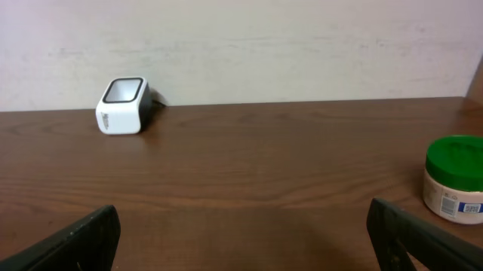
The lateral shift required before the jaws line up with the jar is 22.8 cm right.
The forward offset of the jar from the gripper's fingertips along the approach axis is 14.7 cm.
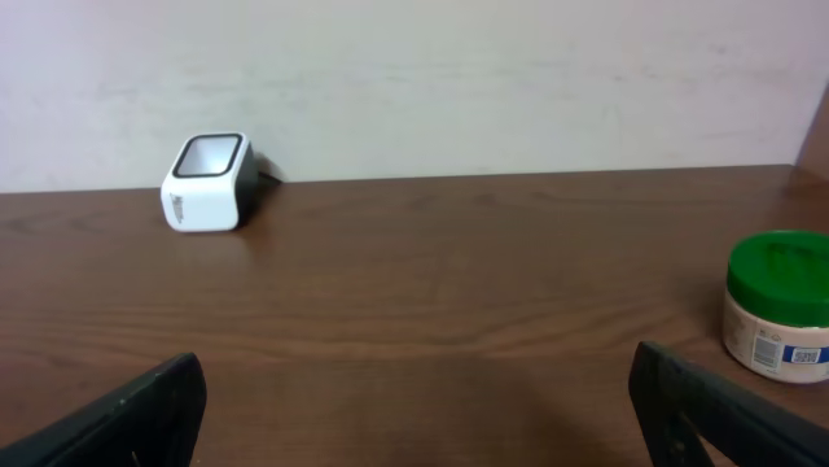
The lateral shift required before the jaws line up with the jar is 22.9 cm right.
The forward offset of the jar from the gripper's fingertips along the approach axis is 14.8 cm.
